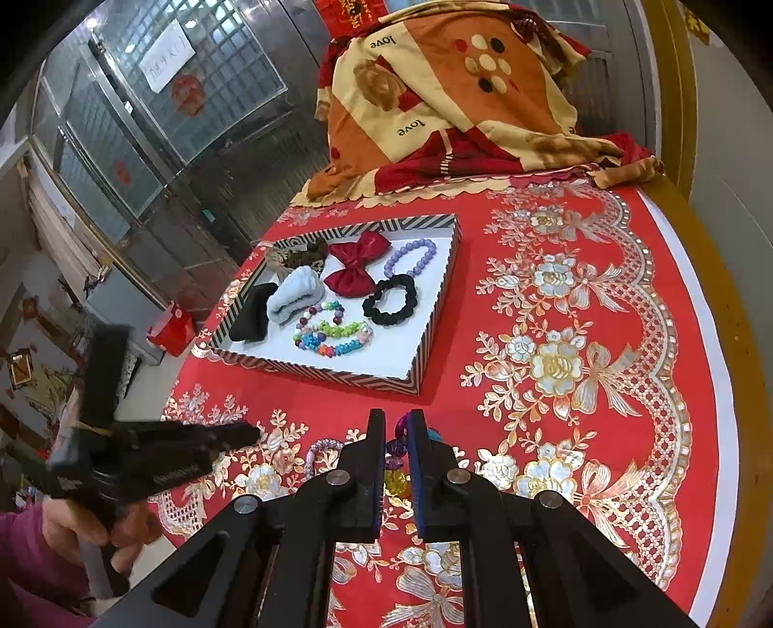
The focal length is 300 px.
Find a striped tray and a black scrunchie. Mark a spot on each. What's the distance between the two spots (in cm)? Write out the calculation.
Striped tray: at (420, 225), depth ≈ 37.1 cm
Black scrunchie: at (401, 280), depth ≈ 33.8 cm
Gap across the image ≈ 8.7 cm
Depth gap = 37.1 − 33.8 = 3.3 cm
Straight-line distance = √(gap across the image² + depth gap²) = √(8.7² + 3.3²) = 9.3 cm
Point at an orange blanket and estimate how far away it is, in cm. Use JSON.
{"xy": [492, 114], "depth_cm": 40.3}
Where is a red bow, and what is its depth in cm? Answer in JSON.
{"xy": [350, 282], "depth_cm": 37.3}
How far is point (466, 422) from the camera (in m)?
0.24
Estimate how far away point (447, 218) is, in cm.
34.5
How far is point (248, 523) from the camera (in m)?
0.06
